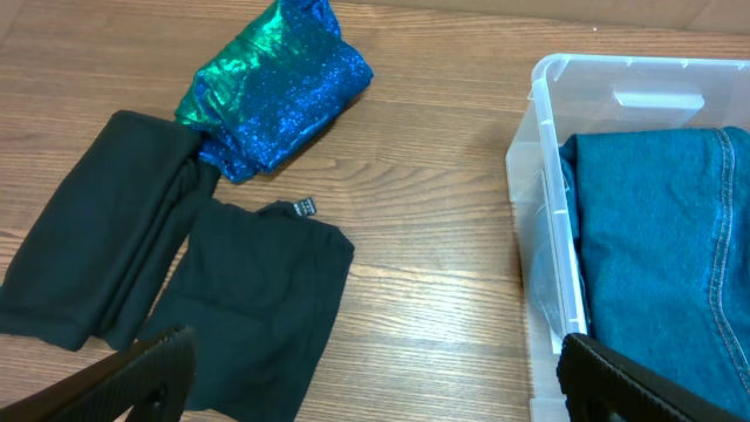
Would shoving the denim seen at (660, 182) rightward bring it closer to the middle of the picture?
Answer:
No
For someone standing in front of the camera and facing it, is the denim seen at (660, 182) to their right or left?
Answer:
Left
